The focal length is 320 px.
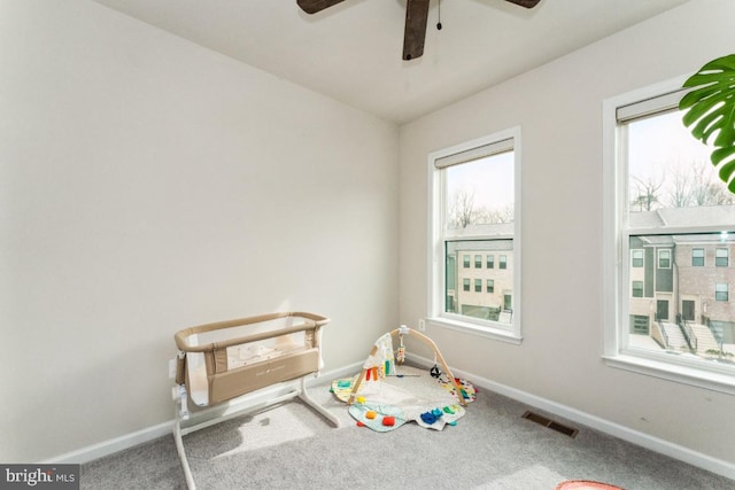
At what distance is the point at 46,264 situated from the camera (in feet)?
5.45

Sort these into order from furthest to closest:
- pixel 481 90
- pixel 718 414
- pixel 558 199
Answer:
pixel 481 90
pixel 558 199
pixel 718 414

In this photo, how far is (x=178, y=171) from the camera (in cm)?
206

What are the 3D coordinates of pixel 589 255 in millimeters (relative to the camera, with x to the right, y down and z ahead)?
(1464, 68, 2105)

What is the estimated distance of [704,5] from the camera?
1692mm

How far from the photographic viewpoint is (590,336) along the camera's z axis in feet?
6.86

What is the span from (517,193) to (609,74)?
89cm

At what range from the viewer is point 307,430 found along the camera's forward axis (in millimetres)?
2051

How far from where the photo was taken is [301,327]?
2045mm

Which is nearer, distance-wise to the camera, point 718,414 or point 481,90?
point 718,414

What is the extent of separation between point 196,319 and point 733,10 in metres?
3.48

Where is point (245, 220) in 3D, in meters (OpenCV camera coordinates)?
(-0.90, -0.18, 2.34)

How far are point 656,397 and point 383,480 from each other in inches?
64.3

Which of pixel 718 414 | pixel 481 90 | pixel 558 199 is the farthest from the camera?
pixel 481 90

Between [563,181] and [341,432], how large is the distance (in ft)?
7.36

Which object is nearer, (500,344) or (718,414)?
(718,414)

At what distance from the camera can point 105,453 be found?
1800mm

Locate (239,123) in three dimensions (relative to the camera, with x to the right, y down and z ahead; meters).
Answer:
(-0.93, -0.88, 2.31)

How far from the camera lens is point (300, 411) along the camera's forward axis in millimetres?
2291

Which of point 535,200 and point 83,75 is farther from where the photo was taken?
point 535,200

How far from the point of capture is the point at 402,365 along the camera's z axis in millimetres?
3160

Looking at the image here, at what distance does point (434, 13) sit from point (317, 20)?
2.24 feet

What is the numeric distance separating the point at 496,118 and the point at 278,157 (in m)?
1.78
